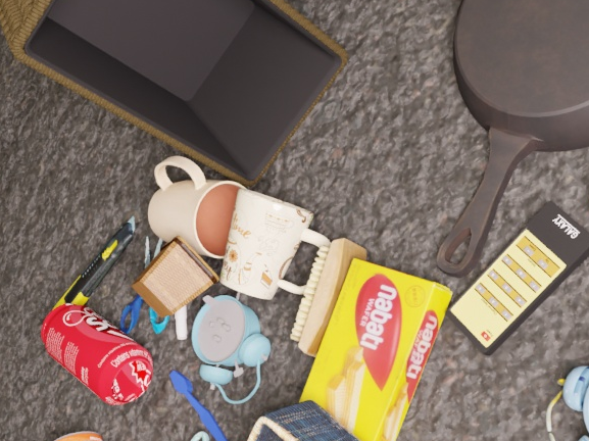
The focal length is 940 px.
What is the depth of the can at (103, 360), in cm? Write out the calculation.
Edges: (45, 317), (146, 390)
Physical span across the line of sight: about 14.5 cm
Span in pixels = sqrt((146 - 45)^2 + (390 - 317)^2) = 125 px
Distance = focal length * physical span / span in pixels = 940 * 14.5 / 125 = 109.0 cm
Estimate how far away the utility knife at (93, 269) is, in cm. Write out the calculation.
Edges: (133, 217), (59, 306)
Physical span across the line of sight: about 14.3 cm
Span in pixels = sqrt((133 - 59)^2 + (306 - 217)^2) = 116 px
Distance = focal length * physical span / span in pixels = 940 * 14.3 / 116 = 115.9 cm
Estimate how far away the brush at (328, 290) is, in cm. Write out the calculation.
Edges: (353, 242), (298, 346)
Physical span across the line of sight: about 11.5 cm
Span in pixels = sqrt((353 - 298)^2 + (346 - 242)^2) = 118 px
Distance = focal length * physical span / span in pixels = 940 * 11.5 / 118 = 91.6 cm
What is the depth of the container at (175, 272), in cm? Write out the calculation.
Edges: (148, 305), (201, 256)
Physical span across the line of sight: about 7.7 cm
Span in pixels = sqrt((201 - 148)^2 + (305 - 256)^2) = 72 px
Distance = focal length * physical span / span in pixels = 940 * 7.7 / 72 = 100.5 cm
